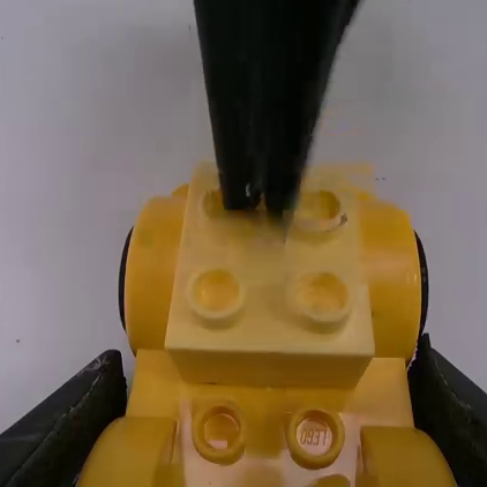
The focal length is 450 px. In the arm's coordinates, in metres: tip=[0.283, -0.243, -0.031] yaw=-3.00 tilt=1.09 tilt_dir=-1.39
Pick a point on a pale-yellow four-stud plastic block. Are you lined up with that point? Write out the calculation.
Pale-yellow four-stud plastic block: at (269, 330)
Going straight down, the gripper lands at: (258, 377)
Error right in the image ≈ 0.005 m
Error up in the image ≈ -0.003 m
Image right, in the arm's axes = (cos(yaw), sin(yaw)) = (cos(-3.00), sin(-3.00)) = (-0.990, -0.141)
Image up, in the arm's axes = (-sin(yaw), cos(yaw)) = (0.141, -0.990)
Move = error right × image right + error up × image up = 0.005 × (-0.990, -0.141) + (-0.003) × (0.141, -0.990) = (-0.005, 0.002) m
Target = tip + move = (0.283, -0.243) + (-0.005, 0.002) = (0.278, -0.241) m
Distance to move = √((-0.005)² + 0.002²) = 0.005 m
Lined up (within 0.02 m)? 0.005 < 0.02, so yes
